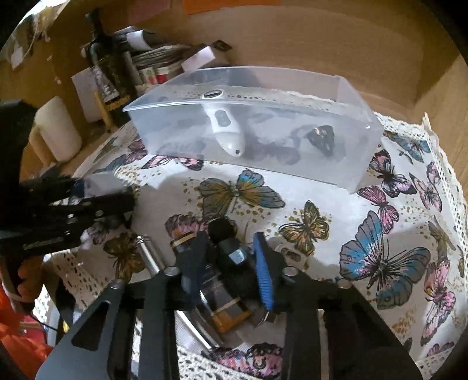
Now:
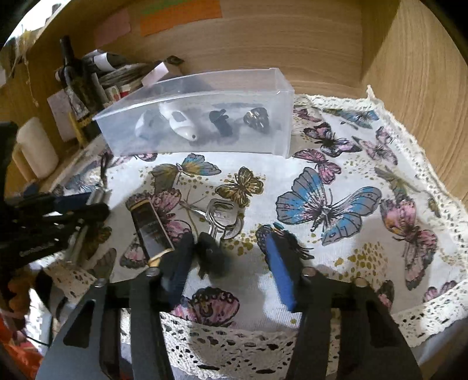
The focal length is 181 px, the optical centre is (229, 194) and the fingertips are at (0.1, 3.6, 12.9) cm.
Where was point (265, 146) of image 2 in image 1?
[330, 174]
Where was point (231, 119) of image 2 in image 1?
[292, 132]
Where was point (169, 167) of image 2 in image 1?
[222, 187]
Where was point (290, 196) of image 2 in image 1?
[353, 246]
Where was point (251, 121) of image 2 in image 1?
[317, 140]
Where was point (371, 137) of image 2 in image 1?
[422, 174]
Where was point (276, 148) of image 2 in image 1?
[343, 181]
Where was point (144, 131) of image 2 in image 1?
[184, 130]
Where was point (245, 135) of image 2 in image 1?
[306, 155]
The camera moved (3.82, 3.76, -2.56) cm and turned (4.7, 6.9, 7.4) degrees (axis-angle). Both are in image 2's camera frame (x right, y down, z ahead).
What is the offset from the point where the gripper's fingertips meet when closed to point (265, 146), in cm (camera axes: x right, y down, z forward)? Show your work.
In image 1: (330, 174)
Lens distortion: too large to triangulate
Depth ~ 18.6 cm
Right of the camera ~ 3.8 cm
Down from the camera ~ -5.1 cm
Offset = (right, down, depth) - fingertips = (3.8, -5.1, 18.6) - (0.1, 3.6, 12.9) = (3.7, -8.7, 5.7) cm
If I closed now, would that point be between the fingertips? no
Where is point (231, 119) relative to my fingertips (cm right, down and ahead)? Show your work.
In image 1: (292, 132)
Lens distortion: too large to triangulate
Depth ~ 17.0 cm
Right of the camera ~ 0.2 cm
Down from the camera ~ -7.4 cm
Offset = (right, down, depth) - fingertips = (0.2, -7.4, 17.0) - (0.1, 3.6, 12.9) = (0.1, -11.0, 4.1) cm
If I closed now, would that point be between the fingertips? no
